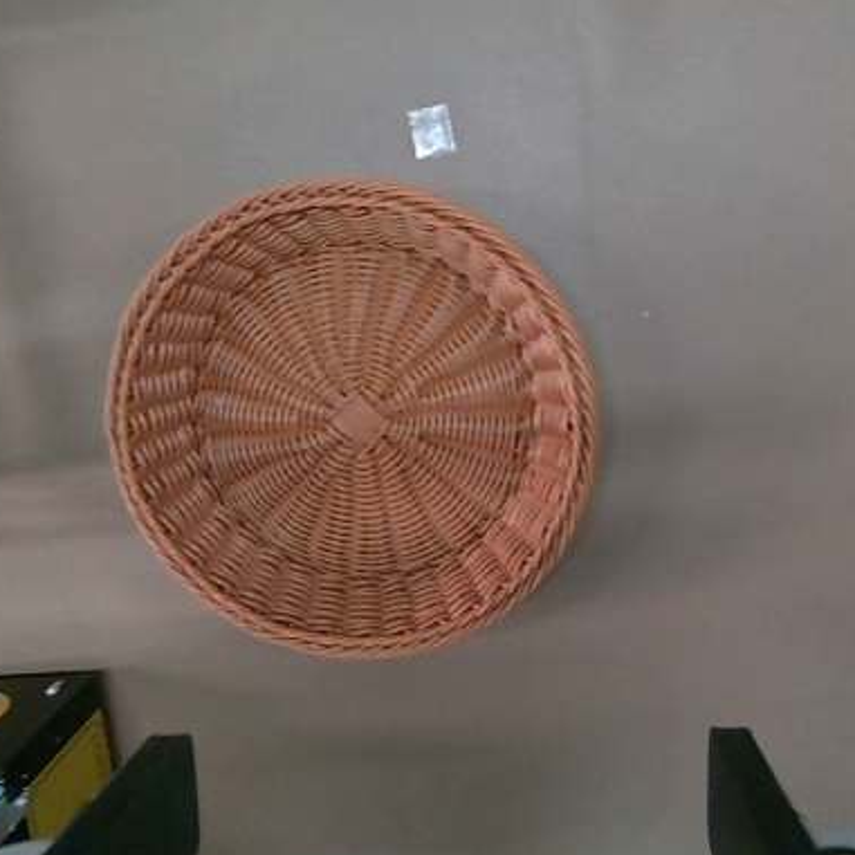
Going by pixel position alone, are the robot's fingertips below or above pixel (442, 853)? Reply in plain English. The robot's fingertips appear above pixel (442, 853) in the frame.
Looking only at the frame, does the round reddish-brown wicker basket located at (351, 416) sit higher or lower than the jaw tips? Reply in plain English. The round reddish-brown wicker basket located at (351, 416) is higher in the frame.
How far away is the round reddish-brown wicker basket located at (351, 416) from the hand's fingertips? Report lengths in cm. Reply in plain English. roughly 41.0 cm
